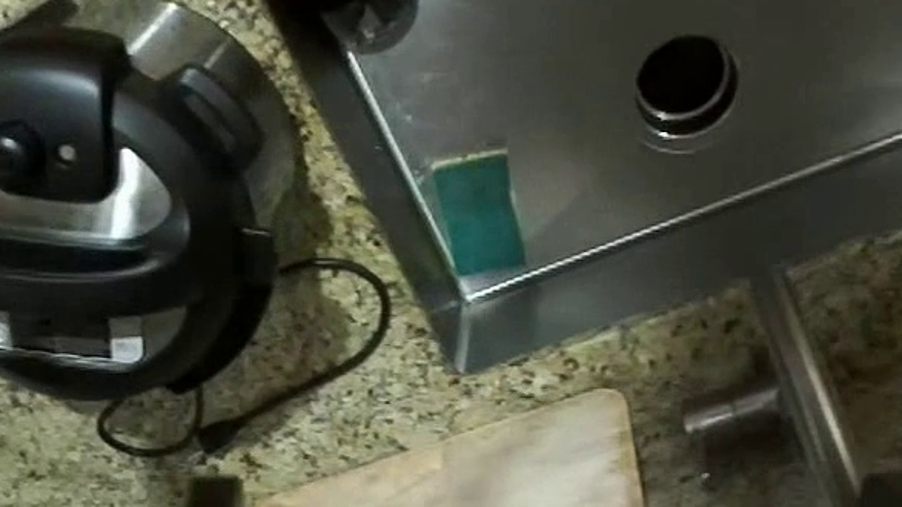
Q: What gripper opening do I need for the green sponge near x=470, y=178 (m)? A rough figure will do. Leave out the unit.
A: 0.07
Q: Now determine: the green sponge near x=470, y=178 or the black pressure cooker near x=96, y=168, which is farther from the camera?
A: green sponge
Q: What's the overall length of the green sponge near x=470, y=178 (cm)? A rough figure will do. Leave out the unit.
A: 11
